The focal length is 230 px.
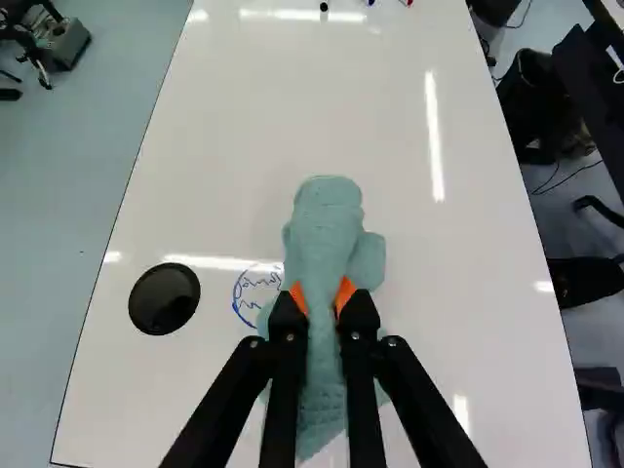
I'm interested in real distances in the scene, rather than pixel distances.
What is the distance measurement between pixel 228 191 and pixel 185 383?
25.2cm

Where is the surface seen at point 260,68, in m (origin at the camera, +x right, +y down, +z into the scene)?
(-0.111, -0.321, 0.422)

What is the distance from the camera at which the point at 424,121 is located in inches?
15.31

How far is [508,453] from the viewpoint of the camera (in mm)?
247

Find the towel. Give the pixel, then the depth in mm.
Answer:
(327, 228), 160 mm

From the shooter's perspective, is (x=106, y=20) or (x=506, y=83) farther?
(x=106, y=20)

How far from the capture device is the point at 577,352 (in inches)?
39.54

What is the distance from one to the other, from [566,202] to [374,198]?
154.3 centimetres

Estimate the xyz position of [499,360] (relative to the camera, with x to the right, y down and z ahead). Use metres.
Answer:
(0.215, 0.140, 0.278)

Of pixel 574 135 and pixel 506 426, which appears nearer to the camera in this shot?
pixel 506 426

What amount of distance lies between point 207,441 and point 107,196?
1.572 meters

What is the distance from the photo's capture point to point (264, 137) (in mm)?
374

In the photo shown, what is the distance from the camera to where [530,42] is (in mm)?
1672

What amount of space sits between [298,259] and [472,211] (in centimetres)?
30.5

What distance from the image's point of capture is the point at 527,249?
322 mm

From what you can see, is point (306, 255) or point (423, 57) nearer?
point (306, 255)

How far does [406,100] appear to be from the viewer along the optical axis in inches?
15.83

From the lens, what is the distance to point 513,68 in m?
1.023
